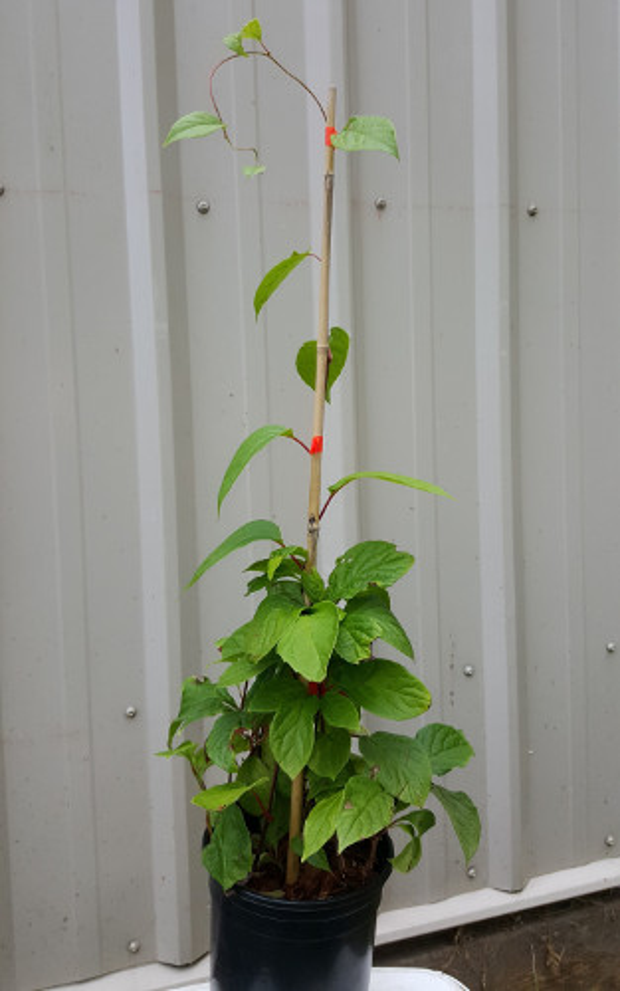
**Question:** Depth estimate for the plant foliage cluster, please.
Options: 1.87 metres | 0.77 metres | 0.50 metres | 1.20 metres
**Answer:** 1.20 metres

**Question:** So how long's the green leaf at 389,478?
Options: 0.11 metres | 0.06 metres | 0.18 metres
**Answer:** 0.11 metres

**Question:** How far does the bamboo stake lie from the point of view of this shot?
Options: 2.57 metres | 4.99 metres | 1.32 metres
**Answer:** 1.32 metres

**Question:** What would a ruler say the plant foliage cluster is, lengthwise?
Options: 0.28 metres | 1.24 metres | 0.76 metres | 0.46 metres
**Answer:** 0.76 metres

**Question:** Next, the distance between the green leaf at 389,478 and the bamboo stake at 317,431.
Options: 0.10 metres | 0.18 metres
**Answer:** 0.10 metres

